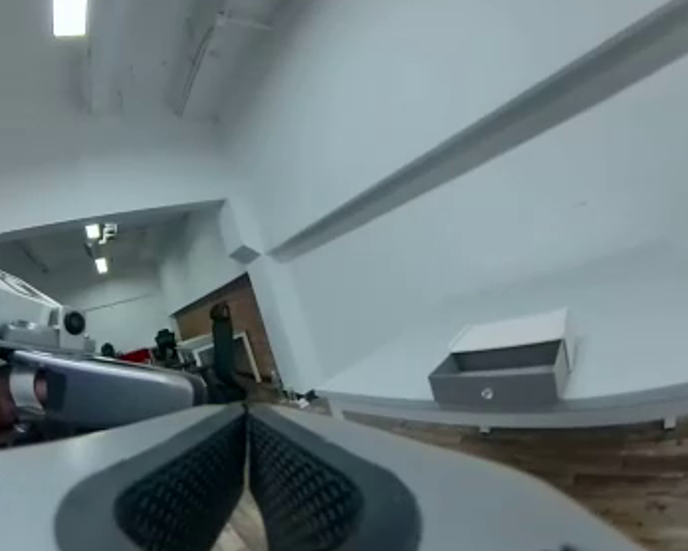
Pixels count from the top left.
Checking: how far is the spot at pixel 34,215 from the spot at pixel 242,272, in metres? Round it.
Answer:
2.1m
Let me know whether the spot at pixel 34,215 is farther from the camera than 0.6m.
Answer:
yes
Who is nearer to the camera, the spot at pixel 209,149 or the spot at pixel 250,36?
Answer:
the spot at pixel 250,36
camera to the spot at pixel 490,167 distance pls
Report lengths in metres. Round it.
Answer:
1.4m
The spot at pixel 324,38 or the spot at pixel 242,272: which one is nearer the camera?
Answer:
the spot at pixel 324,38
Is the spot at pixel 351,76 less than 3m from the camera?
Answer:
yes
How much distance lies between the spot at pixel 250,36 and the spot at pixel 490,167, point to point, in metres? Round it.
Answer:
1.9m
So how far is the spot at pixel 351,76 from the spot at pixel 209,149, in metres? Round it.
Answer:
1.6m
